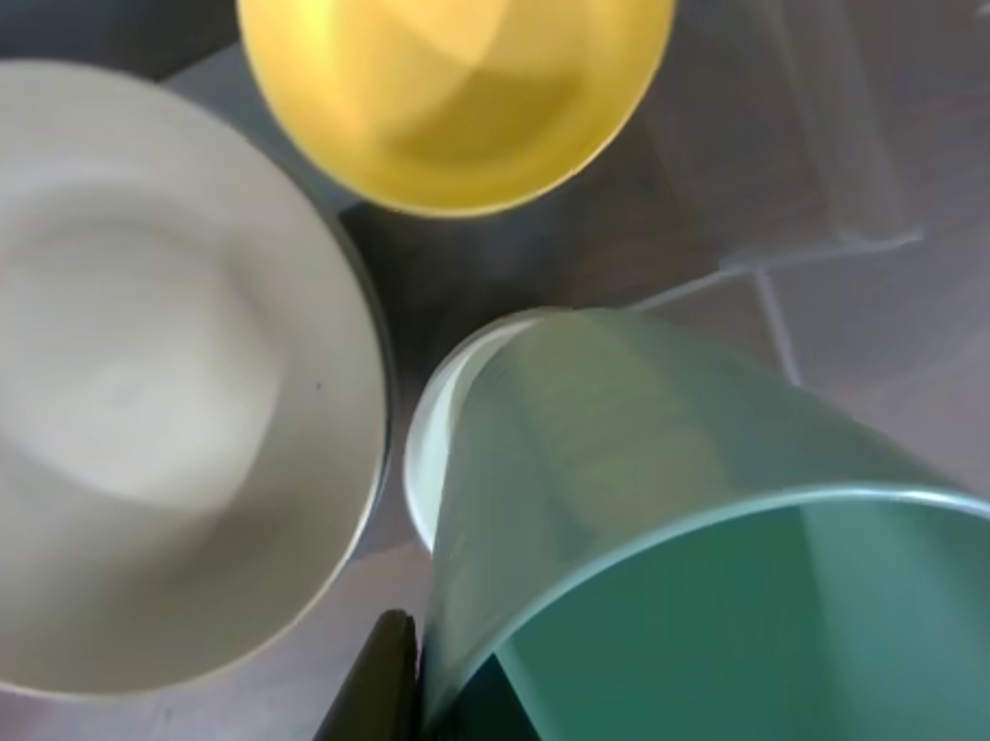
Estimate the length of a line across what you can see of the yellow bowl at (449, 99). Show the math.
Actual size ≈ 10.3 cm
Edges: (272, 108), (632, 108)
Size in the image = 632 − 272 = 360 px
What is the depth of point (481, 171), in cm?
23.1
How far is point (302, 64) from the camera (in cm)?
21.7
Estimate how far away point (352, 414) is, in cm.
24.3
